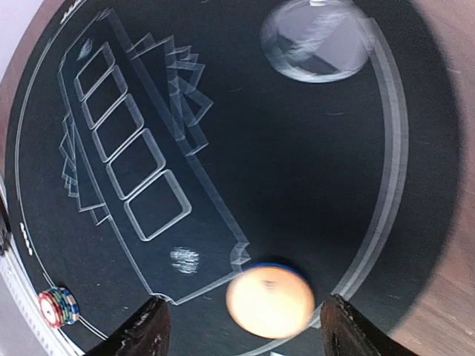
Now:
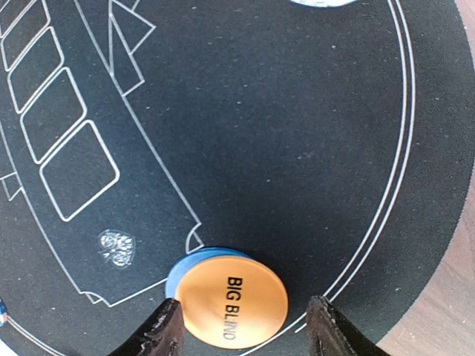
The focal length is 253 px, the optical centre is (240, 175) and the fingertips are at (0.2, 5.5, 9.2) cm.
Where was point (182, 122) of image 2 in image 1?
[234, 174]
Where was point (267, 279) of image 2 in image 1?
[297, 282]
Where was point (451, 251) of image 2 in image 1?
[448, 267]
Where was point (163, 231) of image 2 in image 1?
[221, 248]
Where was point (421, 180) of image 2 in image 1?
[413, 203]
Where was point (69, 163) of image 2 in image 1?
[150, 200]
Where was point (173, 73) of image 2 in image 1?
[227, 138]
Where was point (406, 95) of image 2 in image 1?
[394, 144]
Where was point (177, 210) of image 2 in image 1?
[229, 233]
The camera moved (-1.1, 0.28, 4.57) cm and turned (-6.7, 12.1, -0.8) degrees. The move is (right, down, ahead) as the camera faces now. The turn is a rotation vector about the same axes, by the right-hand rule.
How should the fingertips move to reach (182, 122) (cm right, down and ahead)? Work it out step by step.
In image 1: (234, 174)
Lens distortion: small
Corrected for the turn = (234, 174) rotated by (6.7, -12.1, 0.8) degrees = (179, 143)
Shift in y = 143 - 122 = 21 px
Pixels from centre = 143 - 175 = -32 px
Depth = (focal length * move down - pixels from centre * move ahead) / shift = (253 * 0.28 - (-32) * 4.57) / 21 = (70.84 - (-146.24)) / 21 = 217.08 / 21 = 10.3 cm
Right of the camera = (x - centre x) * depth / focal length = (182 - 240) * 10.3 / 253 = -2.4 cm
Down from the camera = (y - centre y) * depth / focal length = (122 - 175) * 10.3 / 253 = -2.2 cm
From the fingertips = (right, down, depth) - fingertips = (-2.4, -2.2, 10.3) - (0.2, 5.5, 9.2) = (-2.6, -7.7, 1.1) cm
Would closing now pinch that exact spot? no
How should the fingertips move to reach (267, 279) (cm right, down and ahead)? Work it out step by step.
In image 1: (297, 282)
Lens distortion: too large to triangulate
Depth by eye: about 9.2 cm
Right of the camera: about 1.0 cm
Down from the camera: about 4.0 cm
From the fingertips = (right, down, depth) - fingertips = (1.0, 4.0, 9.2) - (0.2, 5.5, 9.2) = (0.8, -1.5, 0.0) cm
Would closing now pinch that exact spot? maybe
